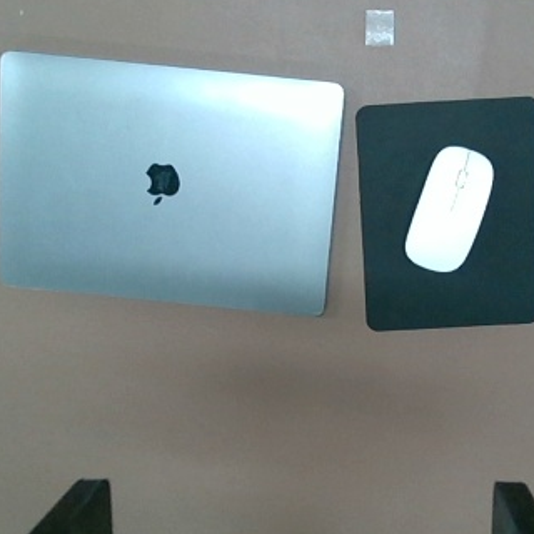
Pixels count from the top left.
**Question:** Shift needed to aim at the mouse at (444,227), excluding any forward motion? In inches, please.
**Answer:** right: 4.0 in, up: 1.9 in

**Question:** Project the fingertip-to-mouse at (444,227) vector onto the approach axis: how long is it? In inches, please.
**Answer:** 17.0 in

